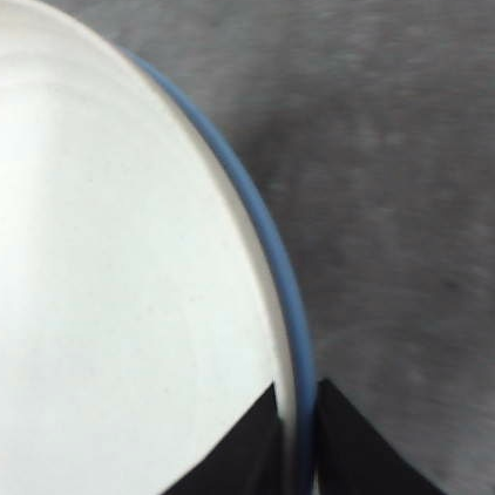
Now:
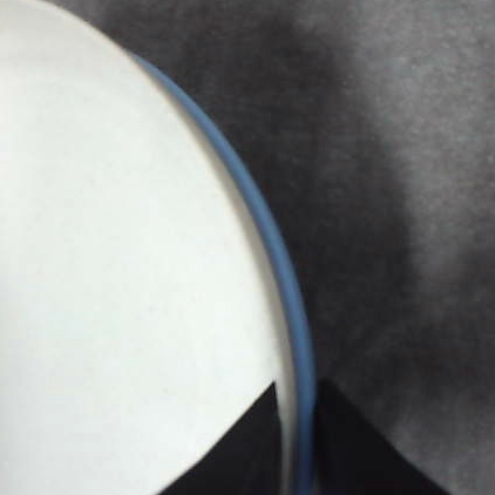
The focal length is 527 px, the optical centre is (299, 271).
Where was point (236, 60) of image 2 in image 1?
hidden
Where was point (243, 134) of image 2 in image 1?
hidden
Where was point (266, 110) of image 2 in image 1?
hidden
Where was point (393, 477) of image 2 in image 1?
on the gripper
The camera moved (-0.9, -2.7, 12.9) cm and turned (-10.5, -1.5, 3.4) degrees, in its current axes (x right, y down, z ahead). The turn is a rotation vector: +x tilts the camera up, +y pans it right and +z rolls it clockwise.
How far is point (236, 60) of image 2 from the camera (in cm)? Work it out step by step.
Match in image 1: hidden, so can't triangulate
Depth ~ 16.7 cm
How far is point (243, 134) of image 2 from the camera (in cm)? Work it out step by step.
Match in image 1: hidden, so can't triangulate
Depth ~ 16.3 cm
